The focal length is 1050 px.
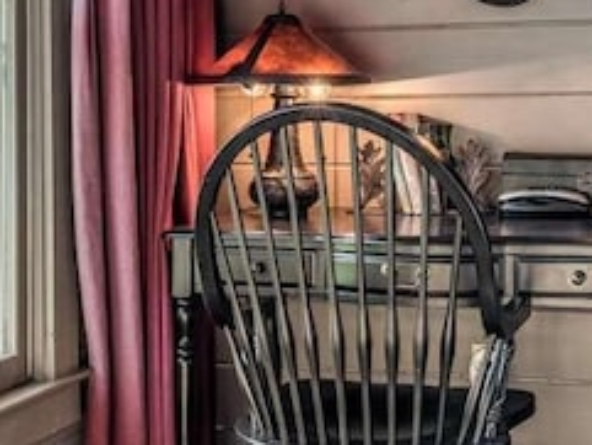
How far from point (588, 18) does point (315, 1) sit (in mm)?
699

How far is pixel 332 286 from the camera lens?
164 centimetres

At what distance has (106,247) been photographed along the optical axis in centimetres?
226

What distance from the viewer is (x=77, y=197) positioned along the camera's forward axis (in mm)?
2194

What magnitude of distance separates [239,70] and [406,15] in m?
0.49

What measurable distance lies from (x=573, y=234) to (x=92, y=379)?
104 centimetres

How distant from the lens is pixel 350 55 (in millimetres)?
2663

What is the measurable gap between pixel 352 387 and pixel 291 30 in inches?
33.7

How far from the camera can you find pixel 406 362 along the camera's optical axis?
260 centimetres

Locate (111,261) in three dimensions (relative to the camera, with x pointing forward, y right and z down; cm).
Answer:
(226, -38, 8)

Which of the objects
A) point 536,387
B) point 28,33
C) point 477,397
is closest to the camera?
point 477,397

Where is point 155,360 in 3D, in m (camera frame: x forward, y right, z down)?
(2.35, -0.30, 0.30)

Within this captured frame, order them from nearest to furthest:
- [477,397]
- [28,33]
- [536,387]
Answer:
[477,397]
[28,33]
[536,387]

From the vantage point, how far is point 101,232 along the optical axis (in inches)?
88.0

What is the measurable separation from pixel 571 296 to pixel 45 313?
3.47 feet

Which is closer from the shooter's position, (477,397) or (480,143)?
(477,397)

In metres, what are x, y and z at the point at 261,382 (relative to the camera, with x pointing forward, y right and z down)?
(1.80, -0.05, 0.27)

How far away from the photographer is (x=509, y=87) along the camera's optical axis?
252 cm

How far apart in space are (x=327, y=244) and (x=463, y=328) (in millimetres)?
1076

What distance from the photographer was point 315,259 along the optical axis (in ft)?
7.06

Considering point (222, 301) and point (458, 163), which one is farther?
point (458, 163)

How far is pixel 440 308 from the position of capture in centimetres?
245
